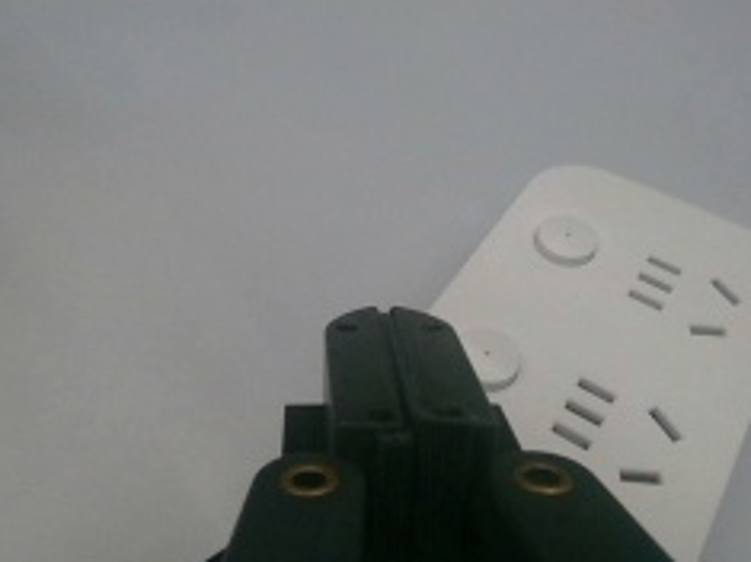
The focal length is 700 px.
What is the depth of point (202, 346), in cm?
19.0
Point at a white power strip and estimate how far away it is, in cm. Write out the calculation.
Location: (618, 298)
Edges: (497, 229), (745, 420)
Size in the image = √((745 - 497)² + (420 - 229)²) = 313 px
True size ≈ 6.8 cm
Distance from the camera = focal length · true size / size in the image = 700 · 6.8 / 313 = 15.2 cm
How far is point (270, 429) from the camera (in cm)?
17.4
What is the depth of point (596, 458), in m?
0.134
